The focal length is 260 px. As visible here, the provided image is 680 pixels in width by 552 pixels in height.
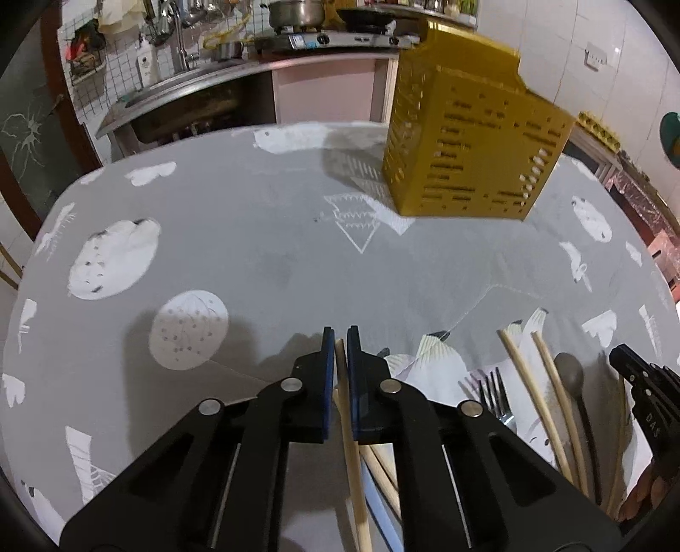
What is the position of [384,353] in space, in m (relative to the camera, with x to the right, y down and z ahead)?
(0.027, 0.049, 0.149)

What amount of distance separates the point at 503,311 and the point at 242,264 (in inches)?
7.62

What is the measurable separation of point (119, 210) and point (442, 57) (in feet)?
1.167

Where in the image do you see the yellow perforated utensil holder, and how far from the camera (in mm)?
(472, 149), 164 mm

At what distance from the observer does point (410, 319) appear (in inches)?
6.40

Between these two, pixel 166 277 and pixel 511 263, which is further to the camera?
pixel 511 263

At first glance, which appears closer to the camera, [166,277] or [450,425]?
[450,425]

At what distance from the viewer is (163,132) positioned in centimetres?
65.9

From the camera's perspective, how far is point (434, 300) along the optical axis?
0.170 metres

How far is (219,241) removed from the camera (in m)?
0.190

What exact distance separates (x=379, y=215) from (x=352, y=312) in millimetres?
91

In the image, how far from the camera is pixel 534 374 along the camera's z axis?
0.136 meters

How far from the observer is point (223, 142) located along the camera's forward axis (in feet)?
0.904

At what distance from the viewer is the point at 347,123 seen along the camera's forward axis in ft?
1.000

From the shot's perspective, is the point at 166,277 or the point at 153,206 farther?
the point at 153,206

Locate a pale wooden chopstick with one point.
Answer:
(355, 480)

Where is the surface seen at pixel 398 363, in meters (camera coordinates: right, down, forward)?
(0.035, 0.055, 0.146)

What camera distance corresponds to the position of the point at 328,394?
0.076 m

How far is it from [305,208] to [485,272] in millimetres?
156
